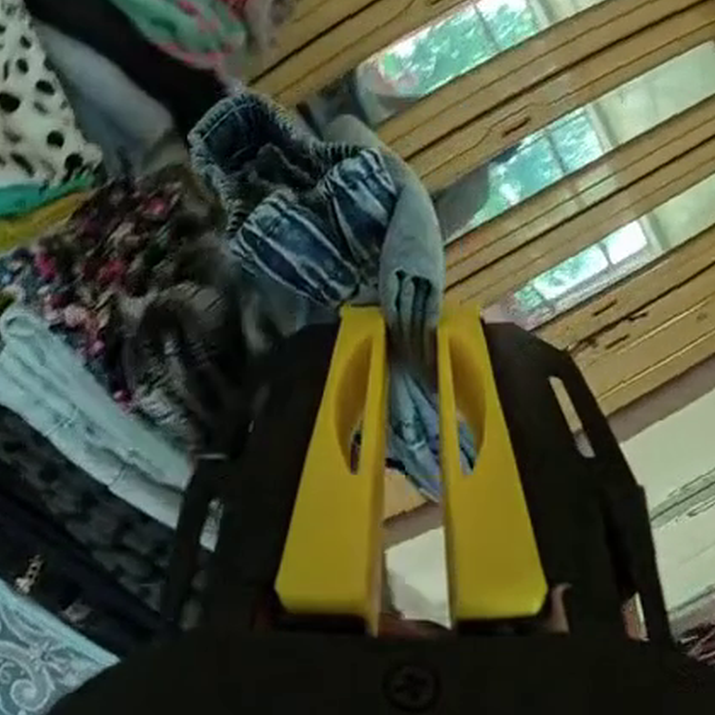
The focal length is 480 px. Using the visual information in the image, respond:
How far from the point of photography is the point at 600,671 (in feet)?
0.150

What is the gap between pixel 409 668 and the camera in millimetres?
50

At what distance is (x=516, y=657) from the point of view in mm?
49

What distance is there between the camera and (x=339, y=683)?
0.050m
